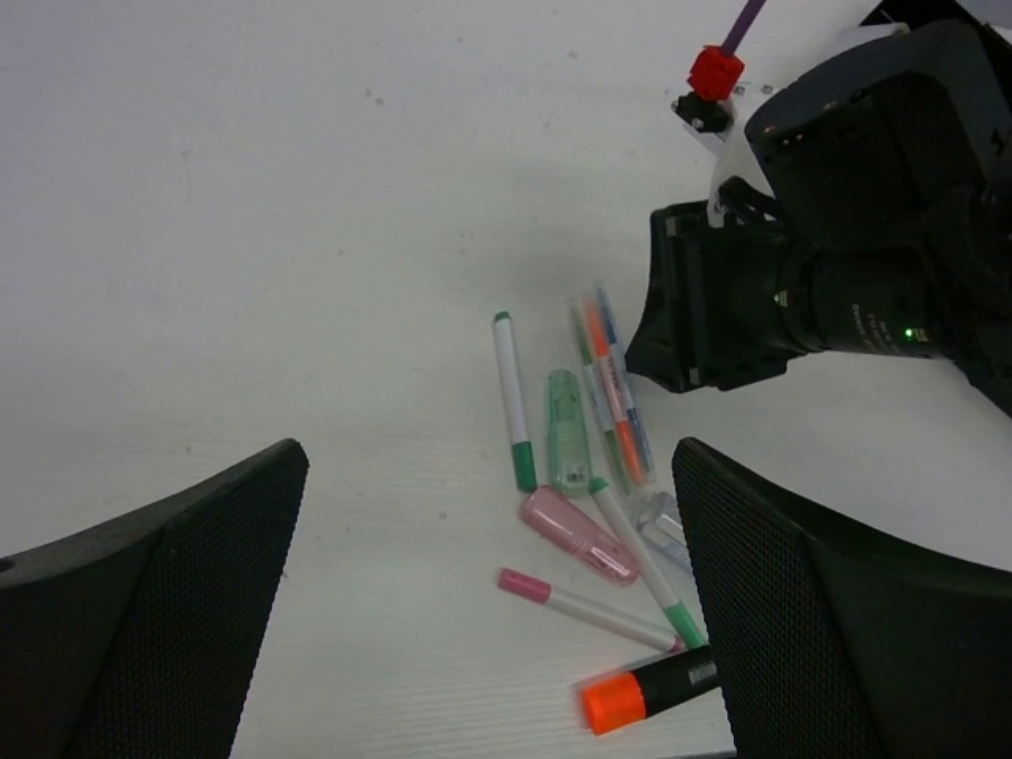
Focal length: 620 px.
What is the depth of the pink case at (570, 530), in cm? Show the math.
Real size: about 8.6 cm
Endpoints: (528, 496), (633, 580)
Size in pixels = sqrt((633 - 528)^2 + (580 - 496)^2) = 134 px
Depth = focal length * real size / size in pixels = 620 * 8.6 / 134 = 39.8 cm
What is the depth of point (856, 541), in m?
0.083
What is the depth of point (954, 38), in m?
0.183
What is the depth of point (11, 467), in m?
0.331
